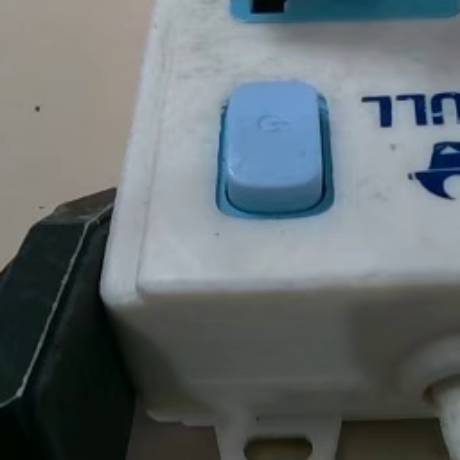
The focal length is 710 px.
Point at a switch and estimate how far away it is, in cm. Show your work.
Pixel: (272, 133)
Edge pixels: (223, 148), (322, 148)
Size in pixels = 322 - 223 = 99 px
Physical size ≈ 1.1 cm
Depth = focal length · physical size / size in pixels = 710 · 1.1 / 99 = 7.9 cm
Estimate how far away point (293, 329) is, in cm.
7.2
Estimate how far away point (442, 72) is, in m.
0.089
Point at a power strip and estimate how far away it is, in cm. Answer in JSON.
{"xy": [367, 214], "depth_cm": 7.4}
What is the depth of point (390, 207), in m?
0.075
